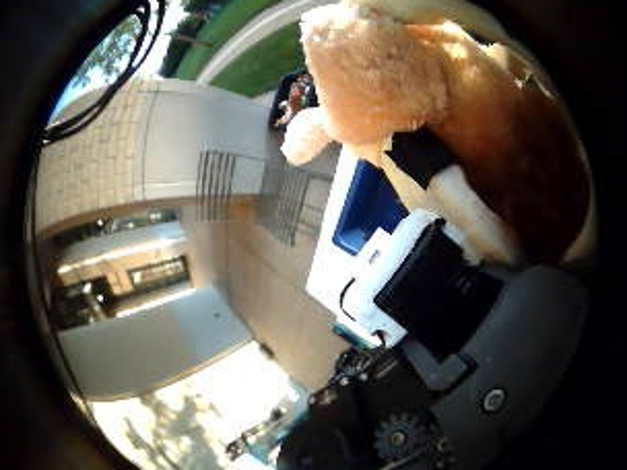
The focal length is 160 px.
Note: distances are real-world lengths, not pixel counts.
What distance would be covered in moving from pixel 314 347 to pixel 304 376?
1.00m

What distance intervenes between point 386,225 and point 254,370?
3.39m

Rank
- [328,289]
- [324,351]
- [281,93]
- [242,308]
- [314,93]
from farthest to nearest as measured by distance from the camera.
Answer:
[242,308], [324,351], [281,93], [314,93], [328,289]

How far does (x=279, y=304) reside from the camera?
1953 millimetres

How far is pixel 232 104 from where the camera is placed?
85.2 cm

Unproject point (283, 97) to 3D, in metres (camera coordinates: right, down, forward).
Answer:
(-0.248, -1.166, 1.041)

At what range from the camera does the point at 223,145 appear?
0.95 metres

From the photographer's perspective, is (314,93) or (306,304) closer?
(314,93)

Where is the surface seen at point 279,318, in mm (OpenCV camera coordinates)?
(-478, 1187, 2035)

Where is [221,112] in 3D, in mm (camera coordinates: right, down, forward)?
(-657, -888, 830)

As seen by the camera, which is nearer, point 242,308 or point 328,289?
point 328,289

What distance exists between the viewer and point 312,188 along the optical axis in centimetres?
134.1

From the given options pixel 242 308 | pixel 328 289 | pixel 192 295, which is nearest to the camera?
pixel 328 289

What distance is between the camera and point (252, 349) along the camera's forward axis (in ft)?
8.40

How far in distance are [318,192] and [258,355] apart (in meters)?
3.17

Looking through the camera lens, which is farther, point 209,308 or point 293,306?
point 209,308

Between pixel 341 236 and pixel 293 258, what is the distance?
1410mm

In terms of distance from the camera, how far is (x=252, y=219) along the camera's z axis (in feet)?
6.49

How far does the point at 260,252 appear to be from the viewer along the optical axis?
1.98 meters

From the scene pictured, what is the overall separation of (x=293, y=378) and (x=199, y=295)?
3.01m

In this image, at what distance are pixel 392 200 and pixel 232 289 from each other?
11.190 feet

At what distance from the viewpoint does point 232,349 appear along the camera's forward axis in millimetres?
2405

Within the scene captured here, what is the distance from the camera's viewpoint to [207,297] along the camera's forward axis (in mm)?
3333
